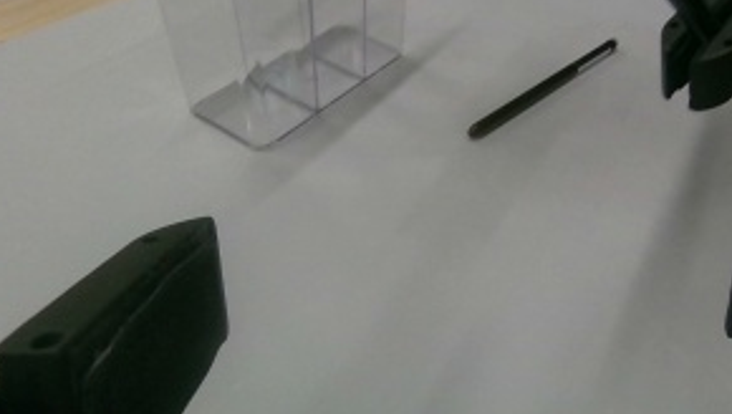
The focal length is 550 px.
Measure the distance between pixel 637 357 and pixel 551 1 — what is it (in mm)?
303

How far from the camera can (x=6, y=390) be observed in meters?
0.062

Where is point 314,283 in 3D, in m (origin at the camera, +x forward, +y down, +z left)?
(0.231, 0.032, 0.021)

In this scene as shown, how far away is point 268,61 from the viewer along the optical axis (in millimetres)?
259

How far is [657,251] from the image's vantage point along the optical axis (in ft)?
0.793

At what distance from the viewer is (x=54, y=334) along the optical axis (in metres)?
0.064

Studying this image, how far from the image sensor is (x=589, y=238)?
0.248m

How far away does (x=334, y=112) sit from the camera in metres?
0.312

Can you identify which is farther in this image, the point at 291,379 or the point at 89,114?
the point at 89,114

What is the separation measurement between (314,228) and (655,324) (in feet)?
0.498

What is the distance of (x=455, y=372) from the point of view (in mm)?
203

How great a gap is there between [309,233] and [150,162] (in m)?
0.092

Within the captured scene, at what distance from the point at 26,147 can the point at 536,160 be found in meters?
0.259

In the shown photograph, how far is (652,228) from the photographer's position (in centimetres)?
25.2

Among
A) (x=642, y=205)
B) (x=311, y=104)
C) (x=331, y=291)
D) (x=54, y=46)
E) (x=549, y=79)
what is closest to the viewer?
(x=331, y=291)

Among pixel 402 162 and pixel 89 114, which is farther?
pixel 89 114

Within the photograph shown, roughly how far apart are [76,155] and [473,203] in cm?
19.6

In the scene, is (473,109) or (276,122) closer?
(276,122)

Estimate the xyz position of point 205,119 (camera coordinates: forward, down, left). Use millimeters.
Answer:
(305, -47, 85)

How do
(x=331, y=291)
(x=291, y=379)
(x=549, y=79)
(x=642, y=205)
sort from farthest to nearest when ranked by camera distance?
(x=549, y=79)
(x=642, y=205)
(x=331, y=291)
(x=291, y=379)

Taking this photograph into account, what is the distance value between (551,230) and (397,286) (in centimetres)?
8.0

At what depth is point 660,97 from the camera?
0.327 metres

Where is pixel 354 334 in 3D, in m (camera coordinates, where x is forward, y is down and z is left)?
(0.215, 0.049, 0.004)
